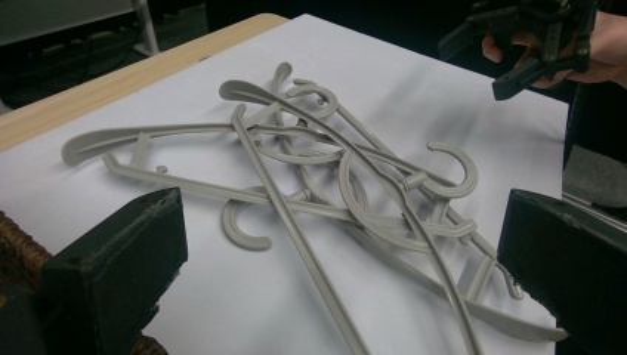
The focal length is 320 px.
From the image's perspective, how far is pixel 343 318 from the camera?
0.232 m

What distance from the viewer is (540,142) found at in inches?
17.00

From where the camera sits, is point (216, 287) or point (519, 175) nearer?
point (216, 287)

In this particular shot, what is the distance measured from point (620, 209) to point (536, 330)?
1428 mm

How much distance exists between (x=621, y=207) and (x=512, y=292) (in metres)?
1.443

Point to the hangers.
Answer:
[326,156]

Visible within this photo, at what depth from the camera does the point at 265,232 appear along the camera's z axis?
287mm

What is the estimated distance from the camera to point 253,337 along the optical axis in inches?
8.87

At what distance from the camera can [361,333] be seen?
9.24 inches

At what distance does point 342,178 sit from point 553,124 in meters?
0.375

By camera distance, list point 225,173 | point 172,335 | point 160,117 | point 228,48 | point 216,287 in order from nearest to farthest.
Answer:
point 172,335
point 216,287
point 225,173
point 160,117
point 228,48

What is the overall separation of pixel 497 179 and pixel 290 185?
24.2cm

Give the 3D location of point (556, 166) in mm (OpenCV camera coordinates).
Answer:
(306, -14, 401)

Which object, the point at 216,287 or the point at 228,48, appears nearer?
the point at 216,287

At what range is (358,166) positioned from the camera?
36.2 centimetres

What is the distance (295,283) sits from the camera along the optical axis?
0.258m

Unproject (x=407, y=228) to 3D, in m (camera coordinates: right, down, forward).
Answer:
(0.081, 0.044, 0.277)

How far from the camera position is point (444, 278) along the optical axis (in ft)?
0.795
